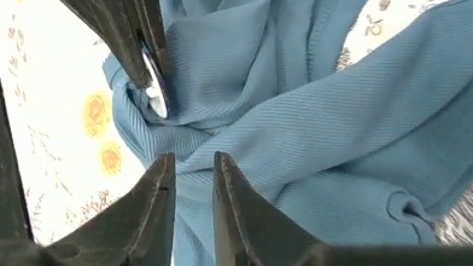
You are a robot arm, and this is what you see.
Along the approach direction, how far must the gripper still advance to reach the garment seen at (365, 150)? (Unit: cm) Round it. 5 cm or so.
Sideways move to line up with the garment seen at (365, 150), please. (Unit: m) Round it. 0.08 m to the right, approximately.
